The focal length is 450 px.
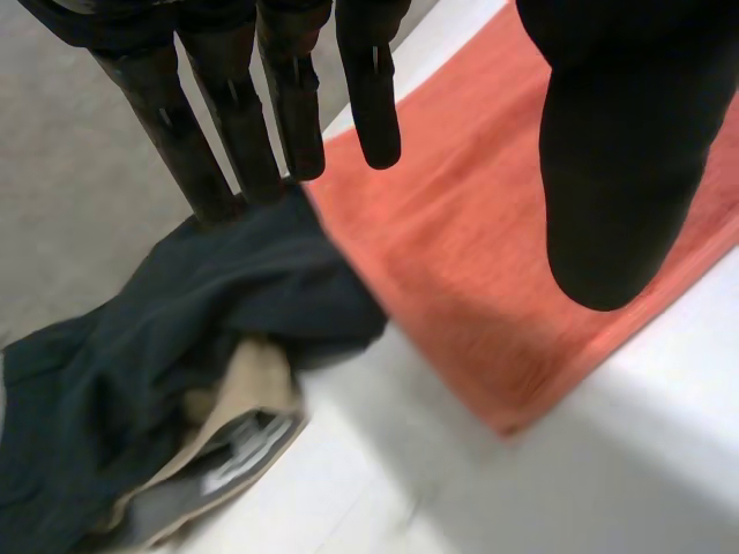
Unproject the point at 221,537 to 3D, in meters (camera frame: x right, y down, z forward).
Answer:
(-0.088, 0.152, 0.266)

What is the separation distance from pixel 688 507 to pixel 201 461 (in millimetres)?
269

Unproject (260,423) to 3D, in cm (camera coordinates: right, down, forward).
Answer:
(-7.4, 9.5, 30.2)

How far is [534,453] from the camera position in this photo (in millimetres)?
177

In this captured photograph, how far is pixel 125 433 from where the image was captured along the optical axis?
29.7cm

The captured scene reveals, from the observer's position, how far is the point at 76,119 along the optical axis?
1.879ft

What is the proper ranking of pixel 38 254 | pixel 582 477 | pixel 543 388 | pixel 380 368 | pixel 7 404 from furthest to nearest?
1. pixel 38 254
2. pixel 7 404
3. pixel 380 368
4. pixel 543 388
5. pixel 582 477

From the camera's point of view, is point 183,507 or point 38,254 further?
point 38,254

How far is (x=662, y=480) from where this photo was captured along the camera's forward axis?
0.147 metres

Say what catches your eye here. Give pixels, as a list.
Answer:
- orange towel (497, 266)

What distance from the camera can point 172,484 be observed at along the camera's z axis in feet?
0.945

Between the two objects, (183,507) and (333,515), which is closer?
(333,515)

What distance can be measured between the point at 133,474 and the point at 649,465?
28.9 centimetres

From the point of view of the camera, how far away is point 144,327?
0.271 m

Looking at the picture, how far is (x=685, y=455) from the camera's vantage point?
0.483ft

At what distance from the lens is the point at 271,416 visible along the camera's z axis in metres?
0.299

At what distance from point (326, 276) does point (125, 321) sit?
0.574ft

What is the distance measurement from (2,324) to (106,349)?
438 mm
